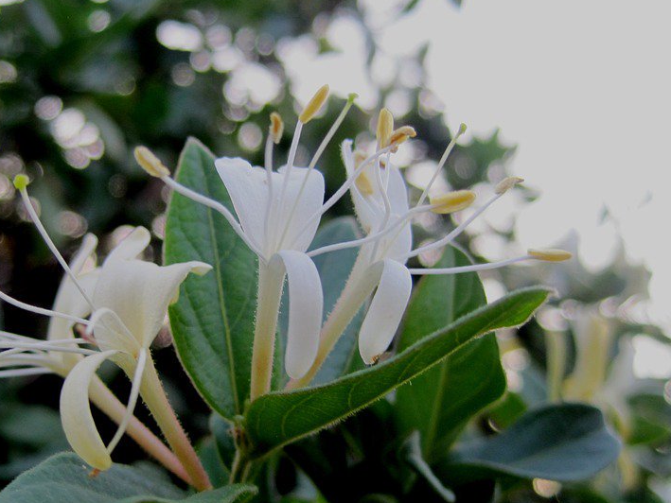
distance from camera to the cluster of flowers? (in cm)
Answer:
11.4 cm
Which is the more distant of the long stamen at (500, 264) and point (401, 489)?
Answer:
point (401, 489)
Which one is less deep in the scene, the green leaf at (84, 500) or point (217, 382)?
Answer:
the green leaf at (84, 500)
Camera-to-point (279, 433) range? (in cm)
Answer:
11.4 cm
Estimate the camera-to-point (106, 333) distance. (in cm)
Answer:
11.6 cm
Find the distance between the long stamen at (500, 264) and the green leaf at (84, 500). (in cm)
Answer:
6.2 cm
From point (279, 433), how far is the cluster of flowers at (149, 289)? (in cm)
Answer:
2.7 cm
